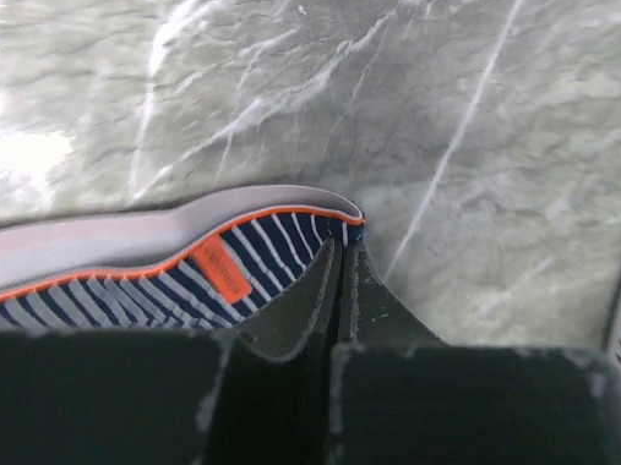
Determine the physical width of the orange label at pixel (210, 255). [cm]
About 1.1 centimeters

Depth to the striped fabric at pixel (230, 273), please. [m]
About 0.176 meters

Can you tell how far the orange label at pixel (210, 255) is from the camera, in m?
About 0.169 meters

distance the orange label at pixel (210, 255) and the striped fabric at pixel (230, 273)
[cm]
About 1.2 centimeters

